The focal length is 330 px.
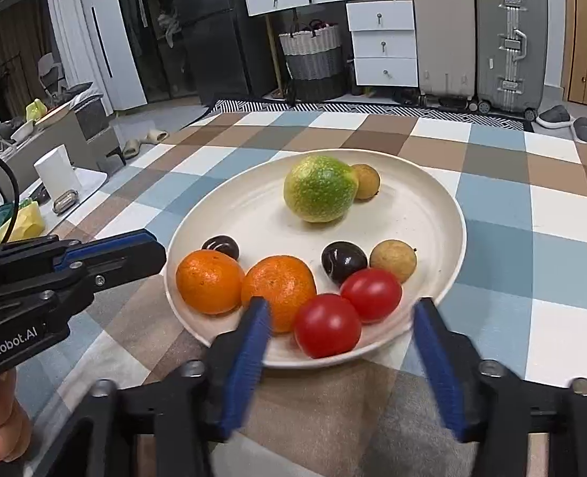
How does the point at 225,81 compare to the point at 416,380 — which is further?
the point at 225,81

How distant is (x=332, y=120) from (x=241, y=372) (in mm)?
374

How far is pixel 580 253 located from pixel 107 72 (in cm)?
370.8

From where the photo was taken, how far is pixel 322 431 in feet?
0.443

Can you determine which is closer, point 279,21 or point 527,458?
point 527,458

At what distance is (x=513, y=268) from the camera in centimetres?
17.3

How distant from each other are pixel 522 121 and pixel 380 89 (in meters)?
0.798

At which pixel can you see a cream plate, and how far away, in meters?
[438,203], 0.209 meters

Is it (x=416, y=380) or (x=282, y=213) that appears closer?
(x=416, y=380)

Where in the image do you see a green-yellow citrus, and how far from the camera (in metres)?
(320, 188), 0.210 metres

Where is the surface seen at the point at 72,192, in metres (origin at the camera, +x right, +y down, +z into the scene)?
(-0.513, -0.098, 0.622)

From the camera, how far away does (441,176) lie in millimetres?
262

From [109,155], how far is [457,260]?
192.9 centimetres

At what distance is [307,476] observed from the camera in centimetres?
12.0

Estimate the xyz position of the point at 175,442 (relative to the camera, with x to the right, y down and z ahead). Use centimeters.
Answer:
(-2.7, 4.3, 5.6)

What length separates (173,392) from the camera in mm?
71

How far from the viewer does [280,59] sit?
1.925m

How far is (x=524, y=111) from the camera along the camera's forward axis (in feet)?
3.916

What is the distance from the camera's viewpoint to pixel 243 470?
0.415 ft

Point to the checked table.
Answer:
(567,231)
